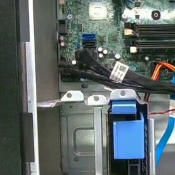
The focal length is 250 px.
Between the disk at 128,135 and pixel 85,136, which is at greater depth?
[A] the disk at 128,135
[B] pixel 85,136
[B] pixel 85,136
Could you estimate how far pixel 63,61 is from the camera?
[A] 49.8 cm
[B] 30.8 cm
[B] 30.8 cm
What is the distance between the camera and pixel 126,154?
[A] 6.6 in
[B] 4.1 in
[A] 6.6 in
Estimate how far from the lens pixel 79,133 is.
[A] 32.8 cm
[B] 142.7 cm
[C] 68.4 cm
[A] 32.8 cm
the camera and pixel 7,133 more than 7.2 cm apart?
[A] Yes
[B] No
[A] Yes
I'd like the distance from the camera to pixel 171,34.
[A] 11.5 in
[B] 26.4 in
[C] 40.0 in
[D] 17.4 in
[A] 11.5 in
